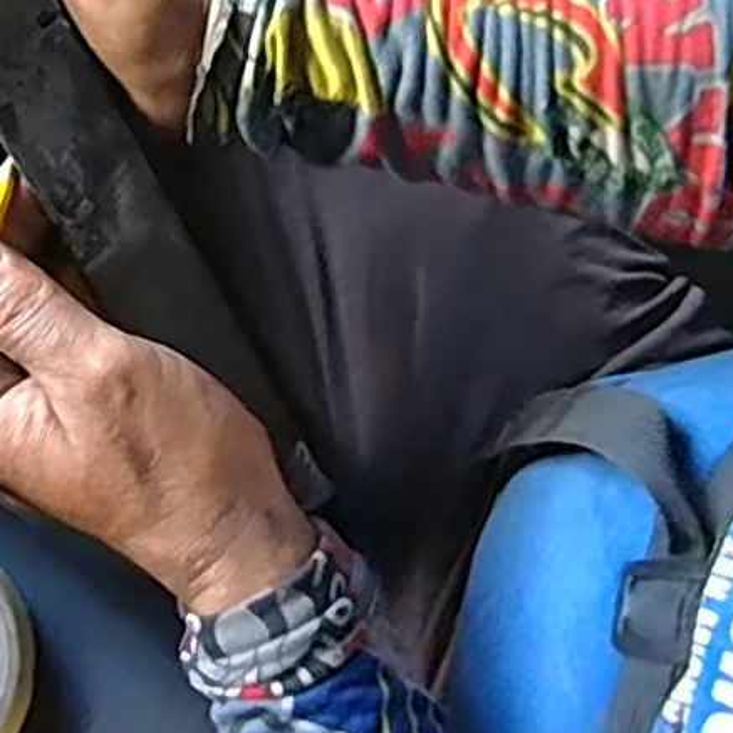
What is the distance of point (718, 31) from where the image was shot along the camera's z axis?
0.28m

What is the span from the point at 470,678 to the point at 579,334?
0.16 m

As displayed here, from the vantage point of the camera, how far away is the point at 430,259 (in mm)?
451

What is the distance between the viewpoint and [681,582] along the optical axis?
1.023ft

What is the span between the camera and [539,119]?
0.30 m

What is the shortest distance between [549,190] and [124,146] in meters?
0.14

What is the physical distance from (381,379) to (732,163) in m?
0.18

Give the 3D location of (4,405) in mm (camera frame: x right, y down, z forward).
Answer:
(-101, 11, 270)

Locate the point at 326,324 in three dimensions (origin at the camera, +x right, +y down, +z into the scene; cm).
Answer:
(-1.8, -1.9, 44.9)

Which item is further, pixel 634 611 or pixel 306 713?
pixel 634 611

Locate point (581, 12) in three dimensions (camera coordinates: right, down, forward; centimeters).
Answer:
(6.2, -10.3, 28.7)

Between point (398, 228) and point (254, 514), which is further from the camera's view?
point (398, 228)

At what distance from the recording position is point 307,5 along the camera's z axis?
28.6cm

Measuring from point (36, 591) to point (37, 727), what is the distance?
0.150 feet

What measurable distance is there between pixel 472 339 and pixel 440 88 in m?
0.17

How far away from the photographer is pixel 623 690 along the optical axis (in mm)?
320

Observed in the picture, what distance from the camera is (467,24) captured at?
29.0 cm

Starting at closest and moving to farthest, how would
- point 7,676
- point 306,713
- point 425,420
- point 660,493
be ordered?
point 306,713 → point 660,493 → point 7,676 → point 425,420

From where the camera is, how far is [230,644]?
280 mm

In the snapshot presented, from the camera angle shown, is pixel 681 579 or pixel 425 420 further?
pixel 425 420

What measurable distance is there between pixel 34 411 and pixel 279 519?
7.6 cm

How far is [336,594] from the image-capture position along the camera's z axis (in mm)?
294

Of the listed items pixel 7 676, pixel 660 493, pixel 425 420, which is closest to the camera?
pixel 660 493
